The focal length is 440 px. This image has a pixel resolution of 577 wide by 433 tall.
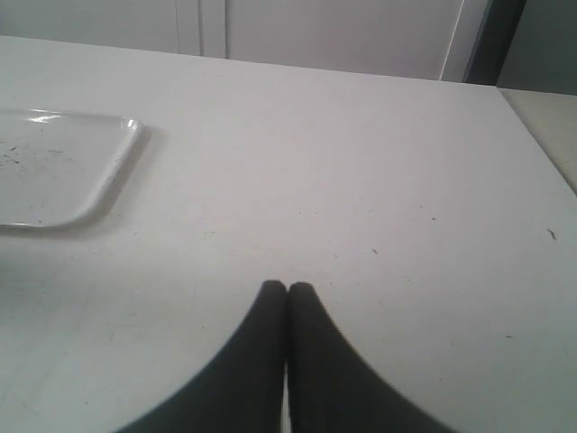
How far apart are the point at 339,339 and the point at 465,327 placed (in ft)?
0.85

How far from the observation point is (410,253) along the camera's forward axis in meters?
0.37

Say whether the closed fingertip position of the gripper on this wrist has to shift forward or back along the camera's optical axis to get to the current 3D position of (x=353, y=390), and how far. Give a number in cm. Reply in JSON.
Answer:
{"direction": "back", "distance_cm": 5.0}

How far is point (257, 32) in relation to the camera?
1115 millimetres

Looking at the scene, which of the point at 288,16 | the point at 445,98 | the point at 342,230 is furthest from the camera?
the point at 288,16

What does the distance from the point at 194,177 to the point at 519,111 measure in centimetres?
46.7

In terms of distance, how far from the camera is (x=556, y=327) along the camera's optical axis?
0.32 metres

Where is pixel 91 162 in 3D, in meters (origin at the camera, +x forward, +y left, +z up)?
(0.436, 0.191, 0.034)

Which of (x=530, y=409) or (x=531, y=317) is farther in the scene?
(x=531, y=317)

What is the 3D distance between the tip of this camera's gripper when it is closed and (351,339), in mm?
191

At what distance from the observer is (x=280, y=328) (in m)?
0.09

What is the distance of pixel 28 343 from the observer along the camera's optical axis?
0.28 m

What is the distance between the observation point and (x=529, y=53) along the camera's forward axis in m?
0.98

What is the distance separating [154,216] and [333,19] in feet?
2.80

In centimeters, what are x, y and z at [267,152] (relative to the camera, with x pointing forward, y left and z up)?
(48.2, 2.2, 5.0)

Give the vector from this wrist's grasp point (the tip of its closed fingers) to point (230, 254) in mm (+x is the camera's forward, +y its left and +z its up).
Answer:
(230, 44, -13)

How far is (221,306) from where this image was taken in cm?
30.9

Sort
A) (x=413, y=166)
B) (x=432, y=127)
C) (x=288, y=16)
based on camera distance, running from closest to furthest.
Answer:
(x=413, y=166), (x=432, y=127), (x=288, y=16)

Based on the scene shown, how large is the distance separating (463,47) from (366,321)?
0.95 m

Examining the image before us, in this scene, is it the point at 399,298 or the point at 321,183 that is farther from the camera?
the point at 321,183

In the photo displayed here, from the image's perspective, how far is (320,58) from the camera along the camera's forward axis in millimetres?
1128

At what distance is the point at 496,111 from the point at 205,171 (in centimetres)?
41.7

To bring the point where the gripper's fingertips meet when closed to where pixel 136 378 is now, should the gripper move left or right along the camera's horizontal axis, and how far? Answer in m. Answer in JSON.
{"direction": "left", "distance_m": 0.088}

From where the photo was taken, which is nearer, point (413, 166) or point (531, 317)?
point (531, 317)

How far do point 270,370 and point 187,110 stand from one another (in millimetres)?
505

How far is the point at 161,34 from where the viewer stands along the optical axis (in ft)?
3.76

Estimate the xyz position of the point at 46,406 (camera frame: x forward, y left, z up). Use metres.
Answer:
(0.246, 0.132, -0.114)
